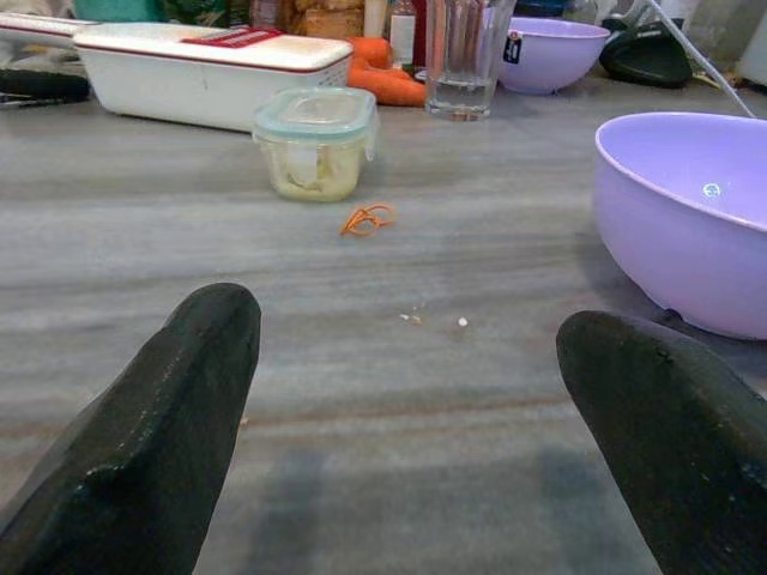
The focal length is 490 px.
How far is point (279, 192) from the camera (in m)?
0.294
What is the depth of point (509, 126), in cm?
43.2
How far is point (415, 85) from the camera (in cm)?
45.5
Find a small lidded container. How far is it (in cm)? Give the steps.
Pixel: (318, 141)
Opposite edges: (258, 144), (374, 144)
Size in the image = 374 − 258 = 116 px
Real size ≈ 6.6 cm
Depth = focal length × real size ÷ size in the image = 490 × 6.6 ÷ 116 = 27.9 cm
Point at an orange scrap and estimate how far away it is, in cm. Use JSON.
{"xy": [366, 221], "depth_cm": 27.5}
